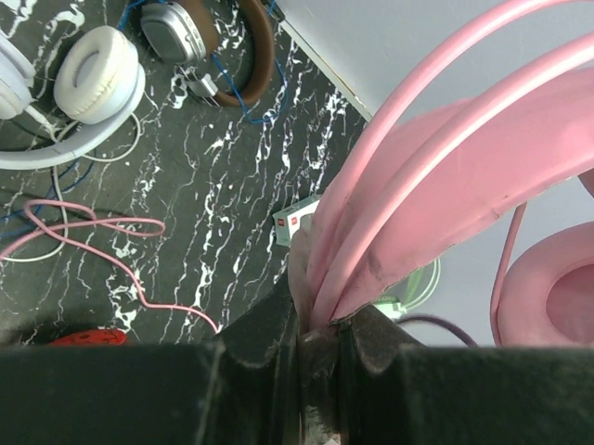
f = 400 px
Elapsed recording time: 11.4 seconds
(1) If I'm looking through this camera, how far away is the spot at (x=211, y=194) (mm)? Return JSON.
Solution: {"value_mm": 566}
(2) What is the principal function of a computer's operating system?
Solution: An operating system manages the computer's hardware and provides services to the programs that run on it.
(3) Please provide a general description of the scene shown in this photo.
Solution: Several pairs of headphones in different colours, together with their cables, are arranged on a dark surface with a pale marbled pattern. One pair is close to the camera, at the gripper's jaws, and extends across the right side of the view. A plain, pale surface lies beyond the edge of the patterned one.
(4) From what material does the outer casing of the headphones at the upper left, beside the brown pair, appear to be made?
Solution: Smooth, hard plastic.
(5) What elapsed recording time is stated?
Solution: The stated elapsed recording time is 11.4 seconds.
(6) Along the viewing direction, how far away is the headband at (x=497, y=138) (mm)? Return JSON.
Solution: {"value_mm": 93}
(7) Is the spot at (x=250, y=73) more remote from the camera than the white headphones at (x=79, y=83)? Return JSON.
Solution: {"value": true}
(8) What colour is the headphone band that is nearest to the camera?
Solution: The nearest headphone band is pink.
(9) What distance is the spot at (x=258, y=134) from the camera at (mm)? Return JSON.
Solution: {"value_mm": 614}
